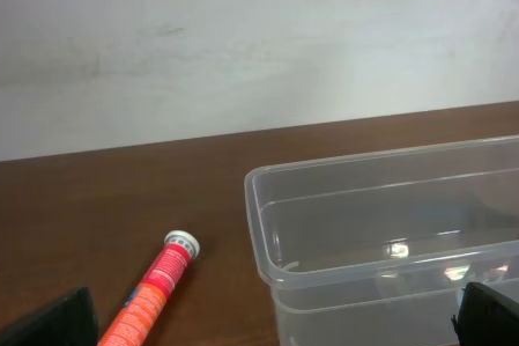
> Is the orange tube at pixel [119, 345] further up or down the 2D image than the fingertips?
The orange tube at pixel [119, 345] is further down in the 2D image.
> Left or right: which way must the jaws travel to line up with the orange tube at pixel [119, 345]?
Left!
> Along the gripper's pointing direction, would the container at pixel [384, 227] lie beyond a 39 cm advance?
No.
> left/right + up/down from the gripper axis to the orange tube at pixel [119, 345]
Move 11.2 cm to the left and 15.0 cm down.
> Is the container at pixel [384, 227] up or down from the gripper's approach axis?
In the gripper's own frame, the vertical direction toward the container at pixel [384, 227] is down.
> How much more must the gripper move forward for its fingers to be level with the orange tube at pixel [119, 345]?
About 10.9 cm, forward only.
